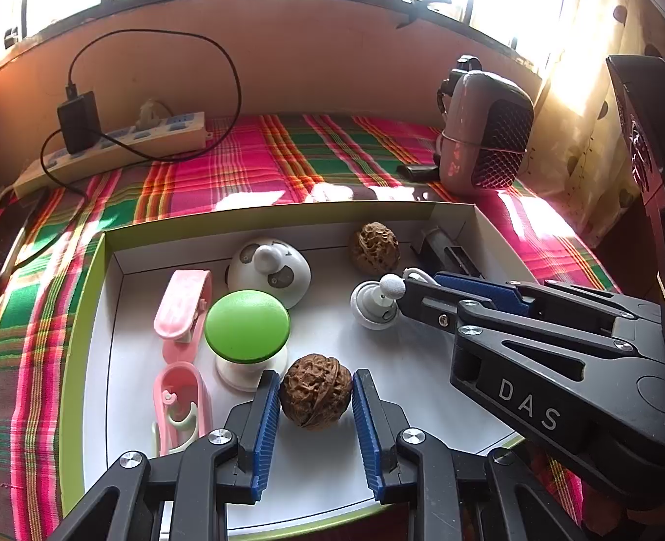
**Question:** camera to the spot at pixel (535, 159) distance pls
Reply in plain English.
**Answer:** Seen from the camera, the spot at pixel (535, 159) lies at a depth of 558 mm.

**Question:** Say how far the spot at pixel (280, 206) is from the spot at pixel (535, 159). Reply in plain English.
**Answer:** A straight line from the spot at pixel (280, 206) to the spot at pixel (535, 159) would be 690 mm long.

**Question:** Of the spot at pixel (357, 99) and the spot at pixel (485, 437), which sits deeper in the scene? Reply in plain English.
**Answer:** In this photo, of the spot at pixel (357, 99) and the spot at pixel (485, 437), the more distant one is the spot at pixel (357, 99).

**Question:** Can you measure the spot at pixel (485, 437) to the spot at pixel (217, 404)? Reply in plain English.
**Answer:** The estimated distance from the spot at pixel (217, 404) to the spot at pixel (485, 437) is 127 mm.

